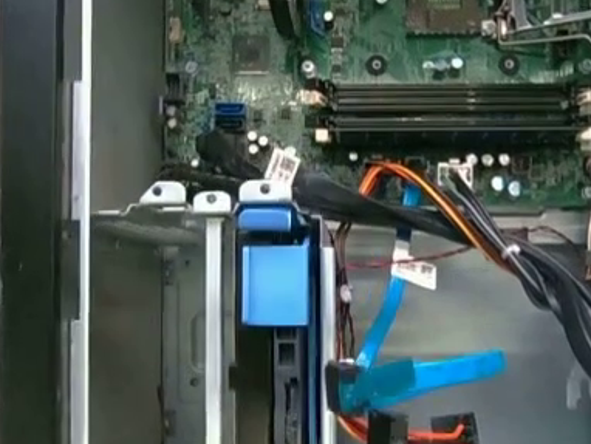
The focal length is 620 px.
Query: the disk located at (276,387) further from lens than pixel (169,118)
1. No
2. Yes
Result: 1. No
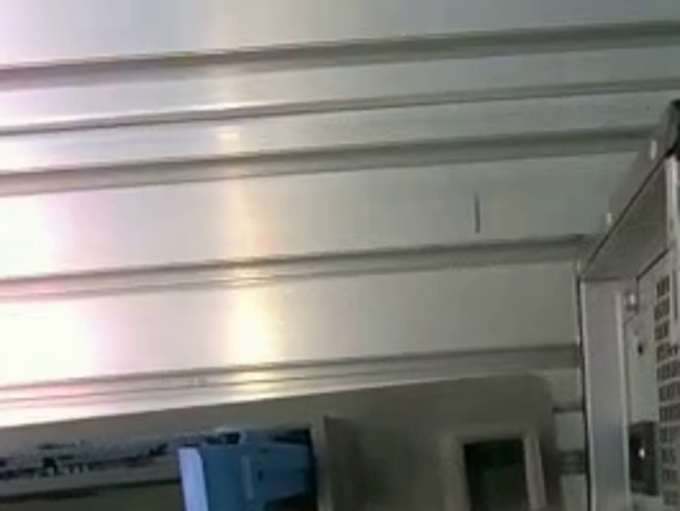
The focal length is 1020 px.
Query: the disk located at (50,502) further from lens than pixel (88,340)
1. No
2. Yes
Result: 1. No
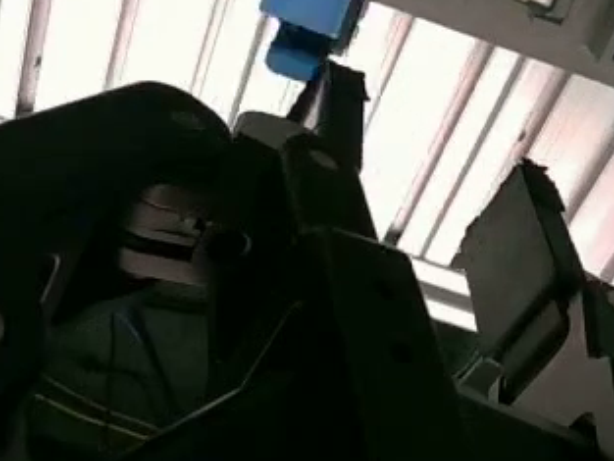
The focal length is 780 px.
Query: pixel (201,181) further from lens than pixel (148,10)
1. No
2. Yes
Result: 1. No
